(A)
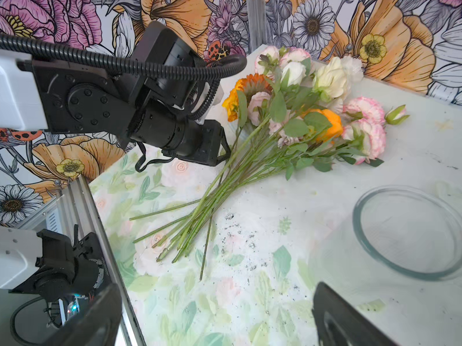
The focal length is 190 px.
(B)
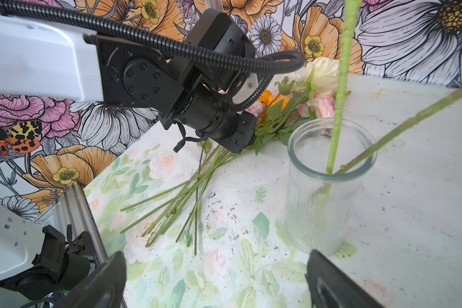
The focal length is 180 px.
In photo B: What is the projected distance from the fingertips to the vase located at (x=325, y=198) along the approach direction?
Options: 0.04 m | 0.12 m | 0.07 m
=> 0.07 m
